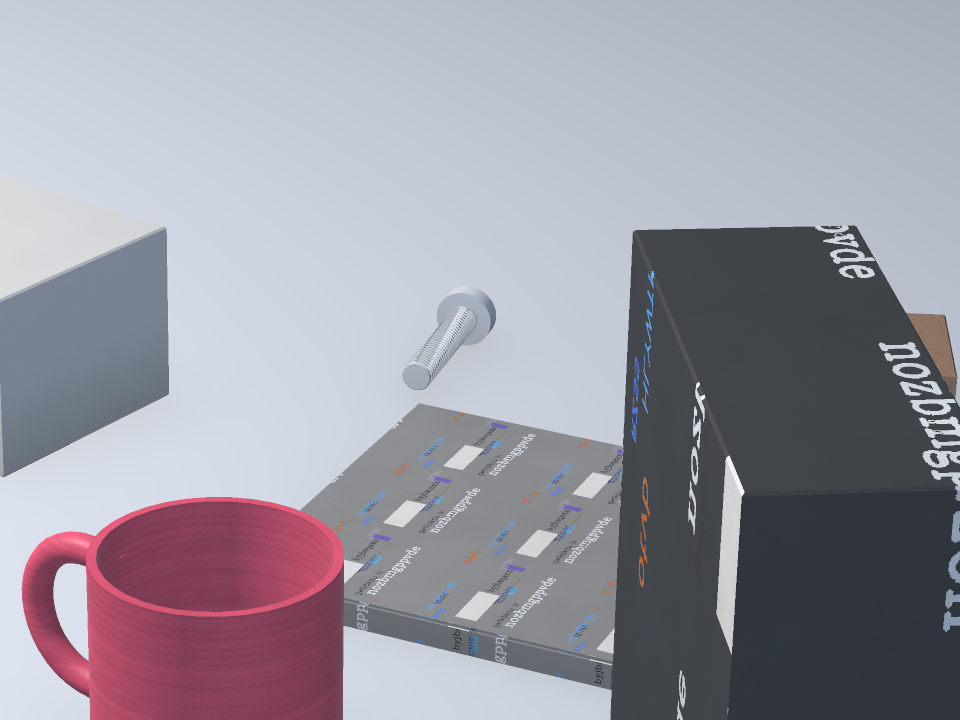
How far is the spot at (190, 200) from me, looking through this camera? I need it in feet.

That's 4.9ft.

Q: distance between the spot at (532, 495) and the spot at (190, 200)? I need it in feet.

~1.1ft

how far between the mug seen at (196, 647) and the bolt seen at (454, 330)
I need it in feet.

Roughly 1.2ft.

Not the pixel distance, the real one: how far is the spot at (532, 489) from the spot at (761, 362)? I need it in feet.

Just about 1.2ft.

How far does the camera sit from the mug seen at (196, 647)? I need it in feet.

Maybe 3.2ft.

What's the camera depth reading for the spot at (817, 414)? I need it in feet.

The spot at (817, 414) sits about 2.7ft away.

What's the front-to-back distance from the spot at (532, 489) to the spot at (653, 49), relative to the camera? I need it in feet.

1.6ft behind.

